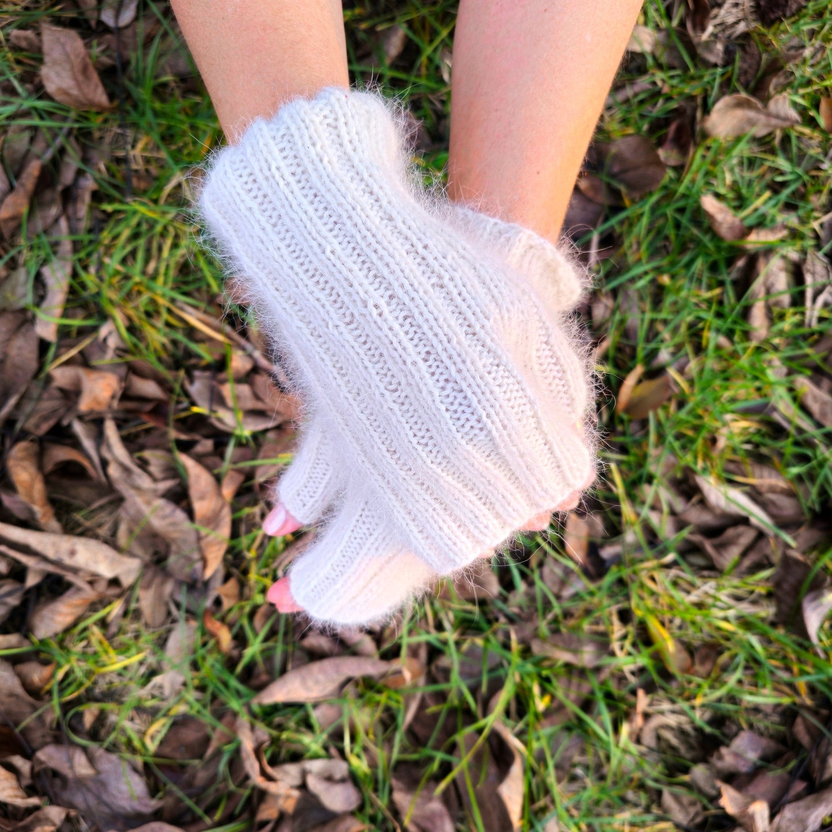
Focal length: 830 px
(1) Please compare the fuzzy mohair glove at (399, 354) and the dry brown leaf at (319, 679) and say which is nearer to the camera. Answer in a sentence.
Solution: The fuzzy mohair glove is closer.
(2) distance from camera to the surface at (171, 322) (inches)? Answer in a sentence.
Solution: It's about 17.3 inches away.
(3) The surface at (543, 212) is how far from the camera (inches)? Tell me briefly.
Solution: Maybe 13.8 inches.
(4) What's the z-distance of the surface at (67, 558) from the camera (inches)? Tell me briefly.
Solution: Looks like 16.6 inches.
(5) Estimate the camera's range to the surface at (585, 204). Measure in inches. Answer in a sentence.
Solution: It's 17.3 inches away.
